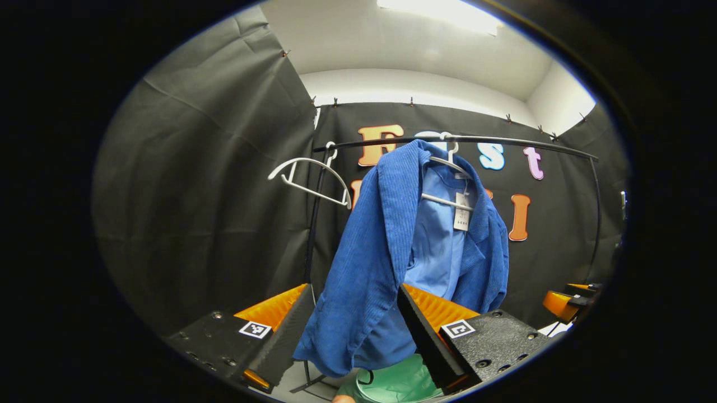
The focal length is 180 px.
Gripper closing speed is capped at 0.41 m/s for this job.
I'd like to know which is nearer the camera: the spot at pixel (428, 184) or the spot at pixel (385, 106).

The spot at pixel (428, 184).

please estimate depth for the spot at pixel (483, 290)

12.3 in.

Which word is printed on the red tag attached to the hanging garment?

The tag on the garment is white, not red, and its print is too small to read.

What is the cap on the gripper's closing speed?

0.41 m/s

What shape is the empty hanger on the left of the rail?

It has a curved, arched top with a straight bar below and a hook above.

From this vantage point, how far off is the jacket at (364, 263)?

8.8 in.

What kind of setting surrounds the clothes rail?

It is an indoor booth hung with dark fabric, under a pale ceiling with a bright light.

